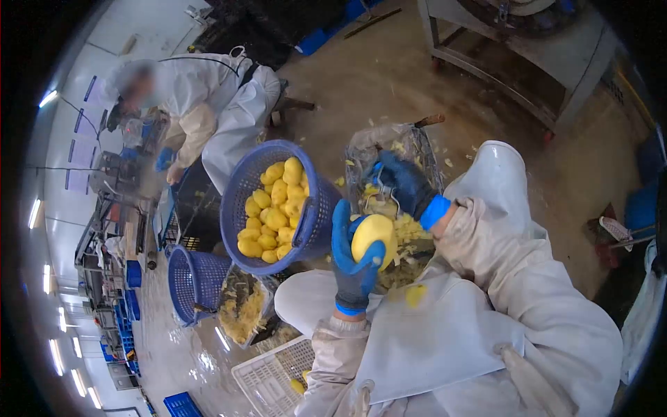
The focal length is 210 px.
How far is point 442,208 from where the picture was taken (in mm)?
304

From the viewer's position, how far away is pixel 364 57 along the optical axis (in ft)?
3.553

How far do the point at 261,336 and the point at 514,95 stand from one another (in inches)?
66.14

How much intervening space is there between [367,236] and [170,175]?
956mm

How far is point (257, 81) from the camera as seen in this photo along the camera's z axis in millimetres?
723

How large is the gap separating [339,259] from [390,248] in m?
0.079

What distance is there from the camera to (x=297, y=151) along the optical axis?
63.0 centimetres

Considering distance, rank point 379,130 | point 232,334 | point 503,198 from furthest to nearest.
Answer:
point 232,334
point 379,130
point 503,198

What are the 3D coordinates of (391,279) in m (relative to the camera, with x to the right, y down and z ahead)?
(0.179, 0.243, 0.833)

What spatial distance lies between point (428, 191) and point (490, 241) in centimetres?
12.6

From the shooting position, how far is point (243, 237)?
0.737m

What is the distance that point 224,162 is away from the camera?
0.757m

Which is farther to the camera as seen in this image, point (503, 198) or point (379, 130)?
point (379, 130)

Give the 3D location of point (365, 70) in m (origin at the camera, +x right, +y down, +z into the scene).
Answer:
(0.108, -0.918, 1.080)

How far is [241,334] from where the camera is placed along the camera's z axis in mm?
906

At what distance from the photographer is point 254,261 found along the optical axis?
74.3cm

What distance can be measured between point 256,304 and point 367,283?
101.3 cm

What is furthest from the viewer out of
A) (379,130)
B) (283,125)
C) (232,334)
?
(283,125)

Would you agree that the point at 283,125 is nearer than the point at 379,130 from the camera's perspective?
No

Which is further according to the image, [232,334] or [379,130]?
[232,334]

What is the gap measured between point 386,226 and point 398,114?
86.7 centimetres

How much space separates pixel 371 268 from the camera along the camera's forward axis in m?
0.282

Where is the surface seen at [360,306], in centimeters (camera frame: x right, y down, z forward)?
(2.1, 13.7, 32.2)
